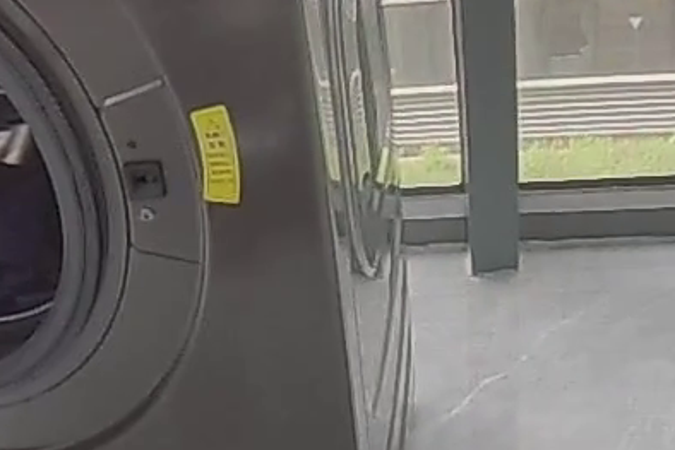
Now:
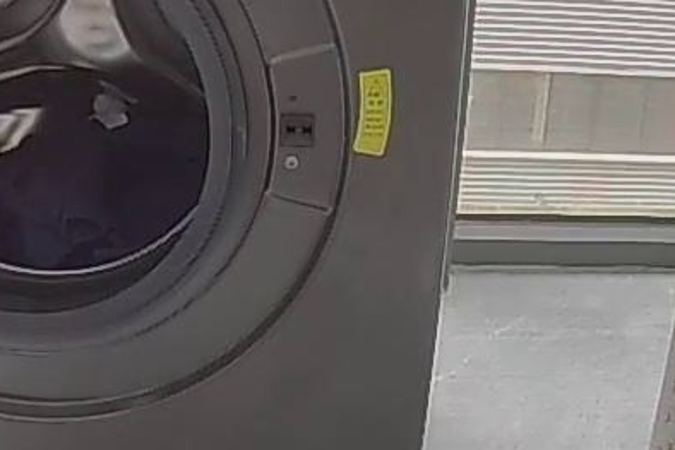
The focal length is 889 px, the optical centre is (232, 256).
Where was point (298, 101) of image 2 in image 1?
[139, 148]
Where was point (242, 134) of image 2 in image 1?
[91, 186]
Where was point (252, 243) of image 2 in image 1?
[127, 301]
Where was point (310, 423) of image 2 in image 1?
out of view
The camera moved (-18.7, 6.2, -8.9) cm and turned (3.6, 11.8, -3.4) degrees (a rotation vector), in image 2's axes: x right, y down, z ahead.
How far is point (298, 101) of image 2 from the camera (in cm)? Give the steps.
Same point in image 1: (139, 148)
Lens distortion: small
Without the rotation = (139, 148) rotated by (-3.6, -11.8, 3.4) degrees = (-46, 190)
Shift in x = -46 - 298 = -344 px
Pixels from centre = -46 - 232 = -278 px
Depth = (focal length * move right - pixels from centre * move ahead) / shift = (889 * (-18.7) - (-278) * (-8.9)) / (-344) = (-16624.3 - 2474.2) / (-344) = -19098.5 / (-344) = 55.5 cm
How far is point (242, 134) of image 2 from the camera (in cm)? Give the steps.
Same point in image 1: (91, 186)
Lens distortion: small
Without the rotation = (91, 186) rotated by (-3.6, -11.8, 3.4) degrees = (-102, 226)
Shift in x = -102 - 242 = -344 px
Pixels from centre = -102 - 232 = -334 px
Depth = (focal length * move right - pixels from centre * move ahead) / shift = (889 * (-18.7) - (-334) * (-8.9)) / (-344) = (-16624.3 - 2972.6) / (-344) = -19596.9 / (-344) = 57.0 cm
